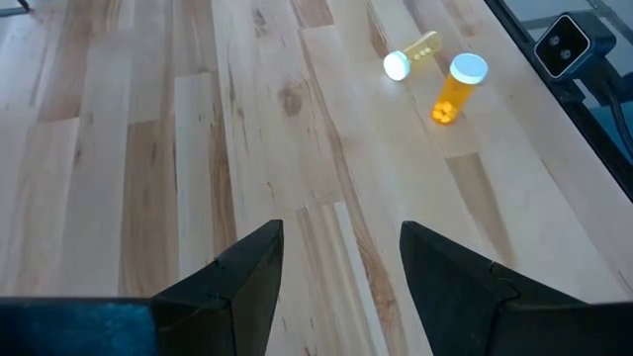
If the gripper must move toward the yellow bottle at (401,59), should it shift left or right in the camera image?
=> right
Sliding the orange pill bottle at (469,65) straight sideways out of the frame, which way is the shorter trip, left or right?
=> right
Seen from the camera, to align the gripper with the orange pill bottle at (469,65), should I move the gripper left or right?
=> right
